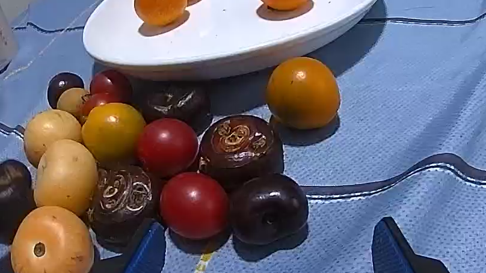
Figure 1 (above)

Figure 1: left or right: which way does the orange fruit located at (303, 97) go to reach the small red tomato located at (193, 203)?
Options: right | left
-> left
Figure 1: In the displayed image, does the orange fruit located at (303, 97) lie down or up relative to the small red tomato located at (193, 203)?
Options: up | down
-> up
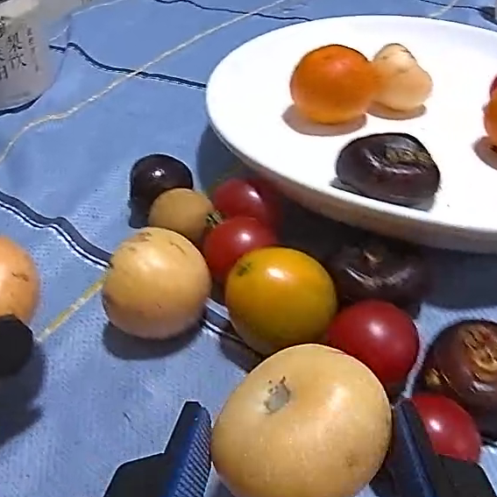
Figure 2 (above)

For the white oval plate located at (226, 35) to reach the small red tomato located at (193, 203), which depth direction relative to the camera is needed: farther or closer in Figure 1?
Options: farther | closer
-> closer
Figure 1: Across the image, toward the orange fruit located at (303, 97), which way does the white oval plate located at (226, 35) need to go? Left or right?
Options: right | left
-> right
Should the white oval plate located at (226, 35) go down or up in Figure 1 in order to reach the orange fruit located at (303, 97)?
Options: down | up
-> down
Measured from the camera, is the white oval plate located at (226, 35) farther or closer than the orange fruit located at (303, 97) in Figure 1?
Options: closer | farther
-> farther
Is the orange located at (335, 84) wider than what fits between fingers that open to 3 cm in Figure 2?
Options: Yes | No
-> Yes
